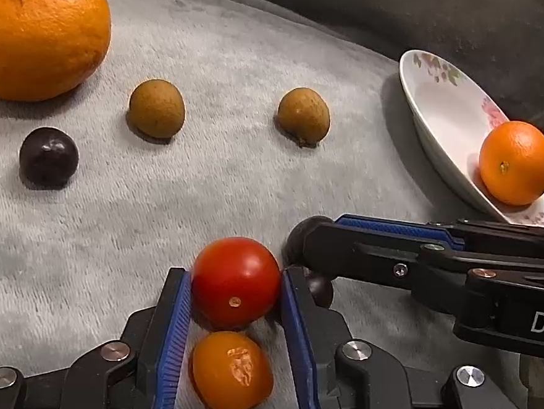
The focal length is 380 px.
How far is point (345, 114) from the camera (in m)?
0.231
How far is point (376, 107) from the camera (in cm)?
25.1
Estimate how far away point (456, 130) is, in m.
0.280
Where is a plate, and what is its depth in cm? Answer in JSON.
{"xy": [454, 111], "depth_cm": 29.2}
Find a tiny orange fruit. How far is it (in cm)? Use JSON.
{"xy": [515, 153], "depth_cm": 21.1}
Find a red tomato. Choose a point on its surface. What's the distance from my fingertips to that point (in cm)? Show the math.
Where the fingertips would meet: pixel (234, 279), depth ≈ 13.1 cm
Red tomato: pixel (234, 273), depth ≈ 11.6 cm
Ahead = object depth − fingertip depth = 11.6 − 13.1 = -1.5 cm
Right of the fingertips ≈ 0.0 cm
Down from the fingertips ≈ -0.6 cm
Distance = √(ahead² + right² + down²) = √((-1.5)² + 0.0² + (-0.6)²) = 1.6 cm
